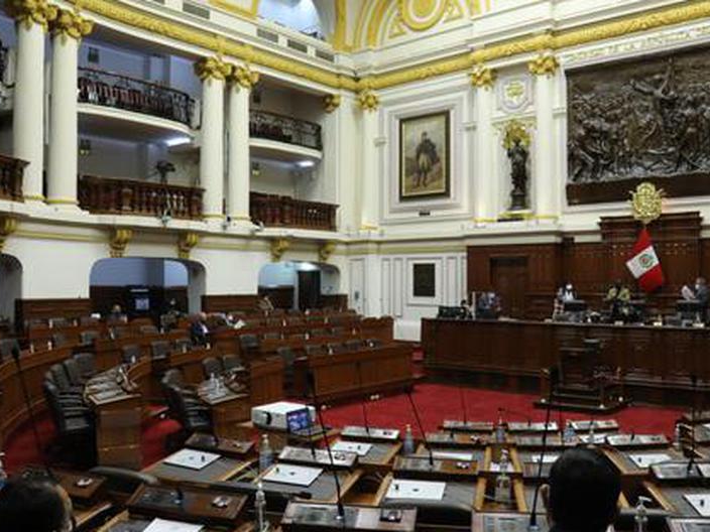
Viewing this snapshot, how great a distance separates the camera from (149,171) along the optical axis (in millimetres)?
15903

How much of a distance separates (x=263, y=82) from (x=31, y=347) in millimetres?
10222

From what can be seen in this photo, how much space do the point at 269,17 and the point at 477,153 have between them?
7366 millimetres

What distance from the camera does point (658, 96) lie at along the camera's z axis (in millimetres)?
13200

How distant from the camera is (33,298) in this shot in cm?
1132

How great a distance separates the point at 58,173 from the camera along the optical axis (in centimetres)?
1193

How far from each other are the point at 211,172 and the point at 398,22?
670 centimetres

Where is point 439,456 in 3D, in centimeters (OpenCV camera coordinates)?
(51, 115, 406)

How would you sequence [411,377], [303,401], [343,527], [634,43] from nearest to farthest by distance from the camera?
[343,527], [303,401], [411,377], [634,43]

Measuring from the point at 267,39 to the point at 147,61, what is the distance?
291 centimetres

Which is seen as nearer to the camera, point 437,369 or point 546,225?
point 437,369

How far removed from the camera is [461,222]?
16.1m

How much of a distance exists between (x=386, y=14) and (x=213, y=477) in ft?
52.9

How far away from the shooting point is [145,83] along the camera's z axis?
14115 mm

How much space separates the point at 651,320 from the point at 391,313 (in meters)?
7.24

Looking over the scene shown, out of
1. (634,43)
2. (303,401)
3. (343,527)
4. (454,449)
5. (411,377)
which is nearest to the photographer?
(343,527)

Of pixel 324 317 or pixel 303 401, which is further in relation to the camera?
pixel 324 317

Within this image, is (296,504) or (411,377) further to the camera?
(411,377)

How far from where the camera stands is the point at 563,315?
11.3 meters

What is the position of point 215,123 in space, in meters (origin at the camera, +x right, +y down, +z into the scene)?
(-3.02, -3.09, 14.65)

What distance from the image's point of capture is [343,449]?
422 centimetres

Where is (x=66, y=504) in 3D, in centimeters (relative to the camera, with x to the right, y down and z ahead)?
(-81, 67, 190)

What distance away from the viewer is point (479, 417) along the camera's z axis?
8867 mm
